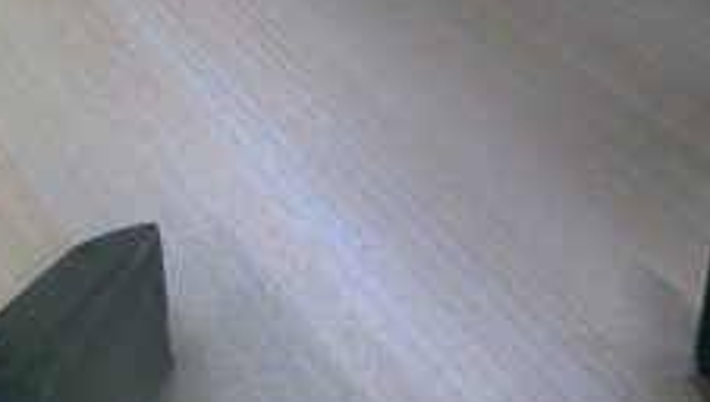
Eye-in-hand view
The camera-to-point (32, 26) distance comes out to 14.0 centimeters.
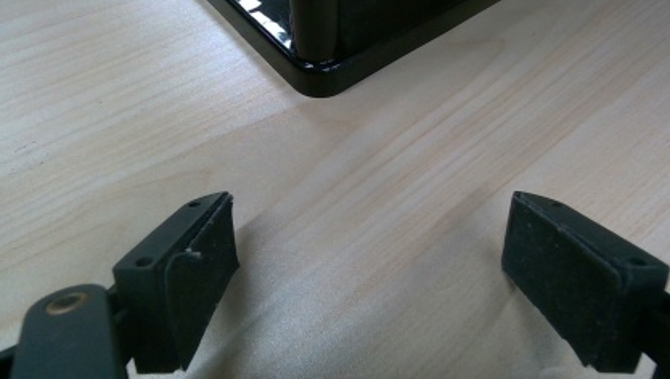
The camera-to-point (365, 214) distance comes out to 11.0 centimeters.
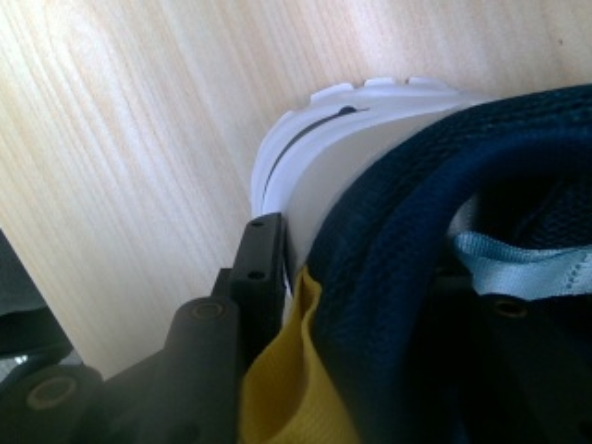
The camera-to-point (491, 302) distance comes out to 7.3 centimeters.
